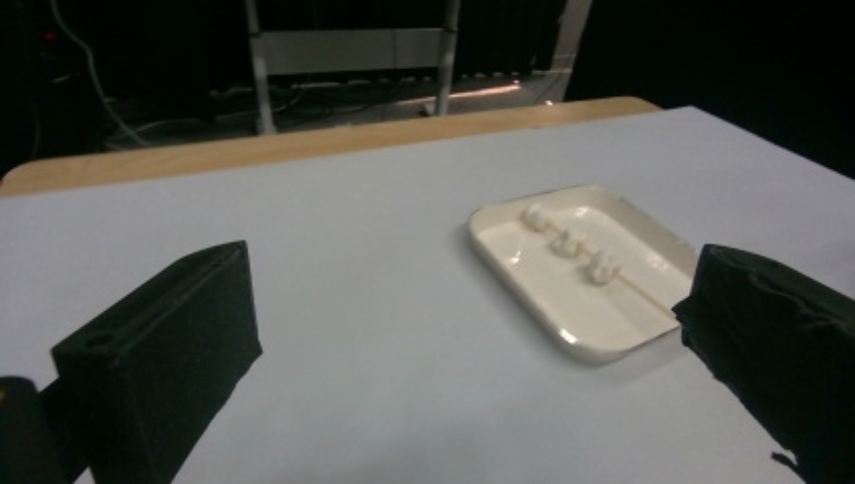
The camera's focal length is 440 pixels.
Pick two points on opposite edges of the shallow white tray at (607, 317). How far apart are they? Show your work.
Actual size ≈ 14.1 cm
Edge pixels: (538, 196), (661, 336)
Apparent size = √((661 - 538)² + (336 - 196)²) = 186 px
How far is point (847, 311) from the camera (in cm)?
6.1
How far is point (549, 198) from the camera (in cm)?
36.4
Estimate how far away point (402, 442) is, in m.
0.207
